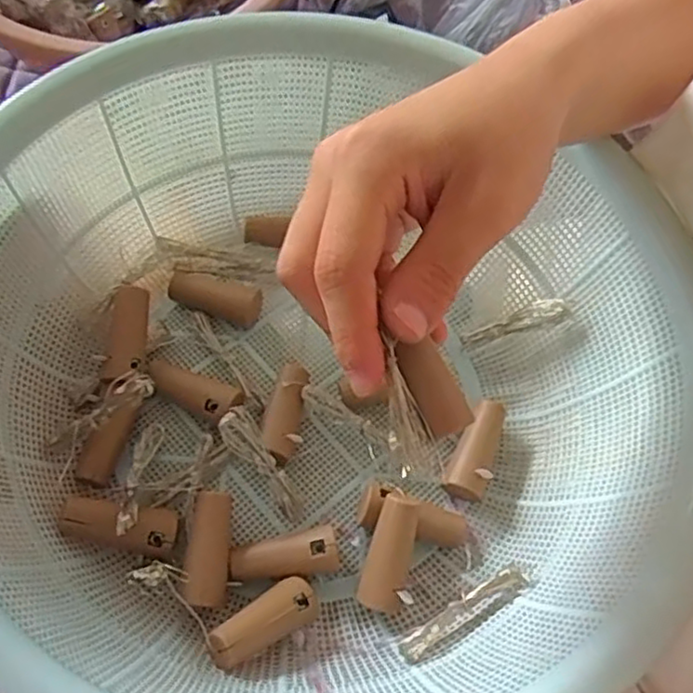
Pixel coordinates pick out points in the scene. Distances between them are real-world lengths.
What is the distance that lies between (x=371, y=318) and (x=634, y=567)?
0.468 ft

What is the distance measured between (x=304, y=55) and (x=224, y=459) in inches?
8.21

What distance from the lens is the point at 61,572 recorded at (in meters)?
0.278

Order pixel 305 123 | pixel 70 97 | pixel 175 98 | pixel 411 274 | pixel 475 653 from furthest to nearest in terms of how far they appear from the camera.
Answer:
pixel 305 123, pixel 175 98, pixel 70 97, pixel 475 653, pixel 411 274

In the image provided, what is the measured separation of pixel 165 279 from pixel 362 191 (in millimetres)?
215

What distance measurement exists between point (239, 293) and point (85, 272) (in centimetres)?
8.2

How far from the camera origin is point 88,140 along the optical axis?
333 millimetres

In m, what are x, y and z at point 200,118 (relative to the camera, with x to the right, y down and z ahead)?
(-0.079, -0.120, 0.365)

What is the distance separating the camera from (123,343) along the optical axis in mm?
337

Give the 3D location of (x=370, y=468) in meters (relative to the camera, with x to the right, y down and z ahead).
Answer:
(0.011, 0.063, 0.355)

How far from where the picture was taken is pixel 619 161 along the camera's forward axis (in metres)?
0.334

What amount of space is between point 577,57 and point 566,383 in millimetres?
169

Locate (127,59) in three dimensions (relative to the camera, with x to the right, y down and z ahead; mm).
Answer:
(-104, -135, 324)

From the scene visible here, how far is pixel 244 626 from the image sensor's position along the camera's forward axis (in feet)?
0.923

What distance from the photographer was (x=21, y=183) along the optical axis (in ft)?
1.017

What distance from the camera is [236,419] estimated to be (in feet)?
1.041

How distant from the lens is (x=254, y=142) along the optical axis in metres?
0.386

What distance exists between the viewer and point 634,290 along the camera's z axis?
324 millimetres

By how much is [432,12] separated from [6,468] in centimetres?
49.0

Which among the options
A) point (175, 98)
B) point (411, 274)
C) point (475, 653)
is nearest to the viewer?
point (411, 274)

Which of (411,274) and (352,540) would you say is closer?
(411,274)

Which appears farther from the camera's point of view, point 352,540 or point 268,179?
point 268,179

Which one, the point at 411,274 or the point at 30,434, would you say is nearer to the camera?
the point at 411,274
